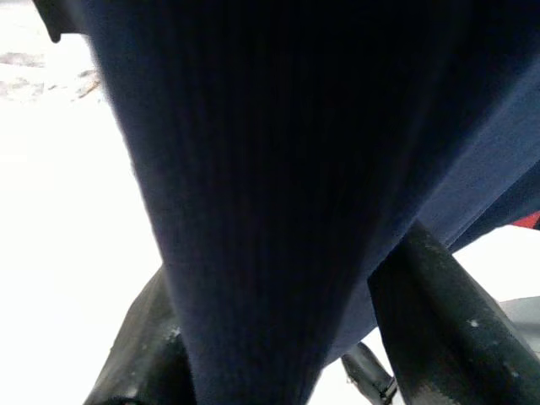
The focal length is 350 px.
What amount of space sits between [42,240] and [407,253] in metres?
0.873

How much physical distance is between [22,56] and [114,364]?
128.3cm

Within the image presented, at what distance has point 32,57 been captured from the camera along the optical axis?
3.325 ft

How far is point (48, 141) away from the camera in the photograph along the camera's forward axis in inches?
34.62

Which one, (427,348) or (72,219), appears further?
(72,219)

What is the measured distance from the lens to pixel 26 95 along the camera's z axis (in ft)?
3.090

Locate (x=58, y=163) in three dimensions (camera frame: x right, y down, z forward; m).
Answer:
(-0.536, -0.100, 0.853)

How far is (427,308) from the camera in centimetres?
6.1

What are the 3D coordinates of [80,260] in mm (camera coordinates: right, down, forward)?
(-416, 124, 740)

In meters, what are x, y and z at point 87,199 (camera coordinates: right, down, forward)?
(-0.442, -0.008, 0.814)

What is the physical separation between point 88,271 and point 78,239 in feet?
0.274

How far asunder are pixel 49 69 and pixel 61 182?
0.408 m

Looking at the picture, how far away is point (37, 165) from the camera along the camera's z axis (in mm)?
843

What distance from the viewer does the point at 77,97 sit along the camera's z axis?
0.960 metres

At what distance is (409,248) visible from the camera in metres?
0.066

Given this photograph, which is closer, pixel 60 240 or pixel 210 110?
pixel 210 110

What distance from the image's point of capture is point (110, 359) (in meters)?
0.063

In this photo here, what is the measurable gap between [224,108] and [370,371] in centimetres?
73.5

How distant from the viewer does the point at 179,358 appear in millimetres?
56

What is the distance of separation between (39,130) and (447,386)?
107.7 cm

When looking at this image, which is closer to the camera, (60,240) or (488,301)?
(488,301)
